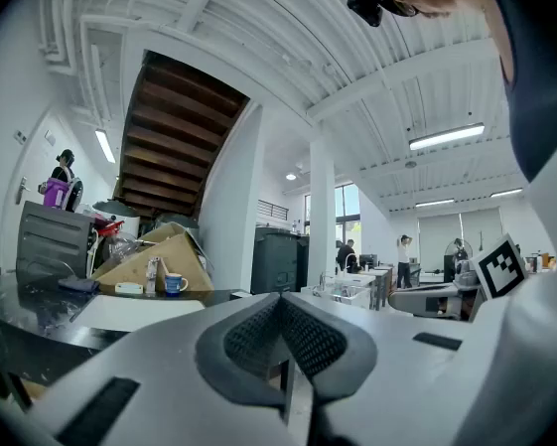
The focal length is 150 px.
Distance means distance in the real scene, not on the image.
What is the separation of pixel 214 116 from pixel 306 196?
5272 millimetres

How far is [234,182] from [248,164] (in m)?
0.274

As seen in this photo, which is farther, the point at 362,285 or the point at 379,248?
the point at 379,248

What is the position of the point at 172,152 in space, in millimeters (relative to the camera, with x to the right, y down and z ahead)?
(-1393, -925, 1615)

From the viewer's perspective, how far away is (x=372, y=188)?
3.605 meters

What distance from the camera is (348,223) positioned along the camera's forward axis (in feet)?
17.518

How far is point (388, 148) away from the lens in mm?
2100

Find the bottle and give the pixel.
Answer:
[121, 250]

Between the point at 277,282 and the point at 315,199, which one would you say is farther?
the point at 315,199

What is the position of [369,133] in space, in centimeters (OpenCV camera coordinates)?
(140.4, -137.4, 189.1)

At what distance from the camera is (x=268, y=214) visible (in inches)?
246.04

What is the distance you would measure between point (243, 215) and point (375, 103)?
6.896 ft

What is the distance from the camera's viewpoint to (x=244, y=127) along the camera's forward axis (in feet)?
5.509

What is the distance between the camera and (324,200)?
164.6 centimetres

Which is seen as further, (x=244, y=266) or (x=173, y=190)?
(x=173, y=190)

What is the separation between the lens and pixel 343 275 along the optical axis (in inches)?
75.21

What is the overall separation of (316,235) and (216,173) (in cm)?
172.9

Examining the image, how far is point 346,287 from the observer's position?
1.295m
